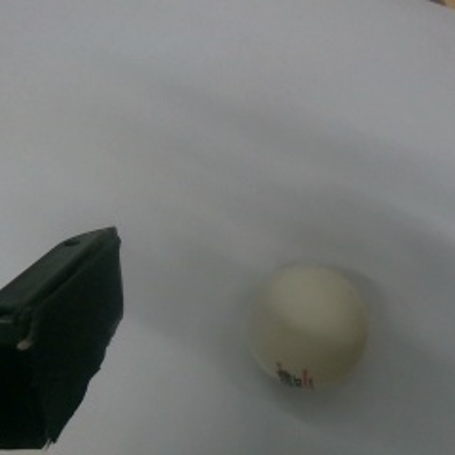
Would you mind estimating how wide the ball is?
36 mm.
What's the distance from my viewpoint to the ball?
124 mm.
